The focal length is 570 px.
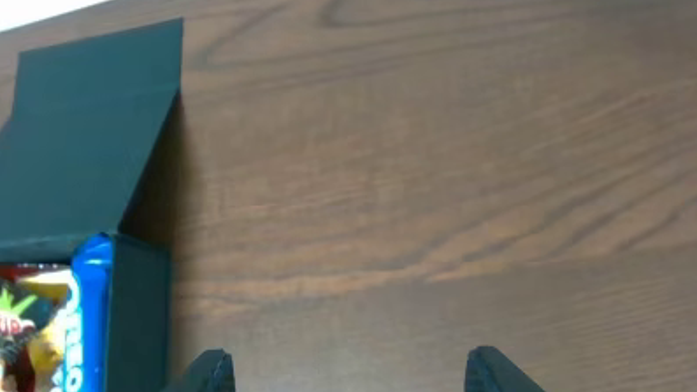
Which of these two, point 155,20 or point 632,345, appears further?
point 155,20

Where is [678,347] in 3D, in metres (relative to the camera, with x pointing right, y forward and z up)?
(0.227, 0.393, -0.103)

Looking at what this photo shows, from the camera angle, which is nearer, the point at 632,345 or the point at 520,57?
the point at 632,345

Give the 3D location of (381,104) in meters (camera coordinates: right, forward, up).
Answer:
(0.029, 0.498, 0.080)

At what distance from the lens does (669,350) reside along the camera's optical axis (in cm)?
39.4

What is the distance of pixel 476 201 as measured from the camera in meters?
0.46

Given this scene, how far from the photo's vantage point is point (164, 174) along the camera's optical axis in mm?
535

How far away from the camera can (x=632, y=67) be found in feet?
1.48

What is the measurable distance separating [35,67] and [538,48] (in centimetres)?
51.9

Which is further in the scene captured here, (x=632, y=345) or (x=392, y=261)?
(x=392, y=261)

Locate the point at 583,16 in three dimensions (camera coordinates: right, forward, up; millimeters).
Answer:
(197, 473, 150)

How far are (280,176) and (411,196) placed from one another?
119 mm

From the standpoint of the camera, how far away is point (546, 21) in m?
0.48

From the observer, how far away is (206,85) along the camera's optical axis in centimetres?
55.0

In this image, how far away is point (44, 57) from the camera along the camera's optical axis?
61.2 cm

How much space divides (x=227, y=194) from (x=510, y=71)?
10.54 inches

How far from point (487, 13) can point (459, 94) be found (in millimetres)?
80

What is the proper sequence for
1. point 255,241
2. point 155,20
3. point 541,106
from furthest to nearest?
point 155,20, point 255,241, point 541,106

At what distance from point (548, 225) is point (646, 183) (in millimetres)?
78

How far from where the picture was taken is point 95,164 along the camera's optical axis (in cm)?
49.8

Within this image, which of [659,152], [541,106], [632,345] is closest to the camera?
[632,345]

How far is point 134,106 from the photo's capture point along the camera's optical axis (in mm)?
546

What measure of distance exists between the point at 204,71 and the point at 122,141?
0.11m
